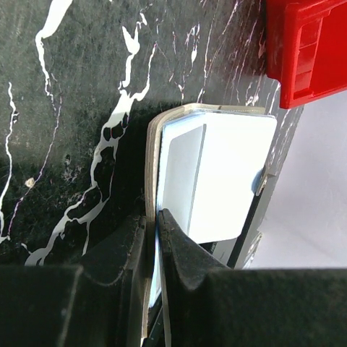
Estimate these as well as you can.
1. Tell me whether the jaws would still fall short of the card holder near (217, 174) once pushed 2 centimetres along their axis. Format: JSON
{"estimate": true}
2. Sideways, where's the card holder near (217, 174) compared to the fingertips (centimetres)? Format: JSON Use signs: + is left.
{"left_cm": -4.2}
